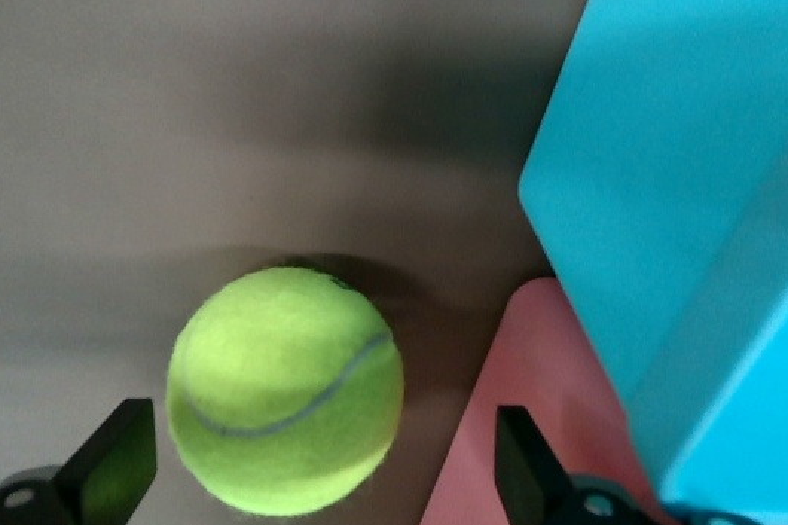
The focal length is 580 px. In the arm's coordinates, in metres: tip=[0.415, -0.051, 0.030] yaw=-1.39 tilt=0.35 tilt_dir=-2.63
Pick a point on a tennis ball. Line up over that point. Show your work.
Tennis ball: at (284, 394)
Going straight down, the gripper lands at: (328, 414)
Offset right in the image ≈ -0.011 m
Offset up in the image ≈ 0.025 m
Image right, in the arm's axes = (cos(yaw), sin(yaw)) = (cos(-1.39), sin(-1.39)) = (0.180, -0.984)
Image up, in the arm's axes = (-sin(yaw), cos(yaw)) = (0.984, 0.180)
Move = offset right × image right + offset up × image up = -0.011 × (0.180, -0.984) + 0.025 × (0.984, 0.180) = (0.023, 0.015) m
Target = tip + move = (0.415, -0.051) + (0.023, 0.015) = (0.438, -0.036) m
Length of the move = √(0.023² + 0.015²) = 0.027 m
Lined up to begin with (within 0.02 m)? 0.027 ≥ 0.02, so no
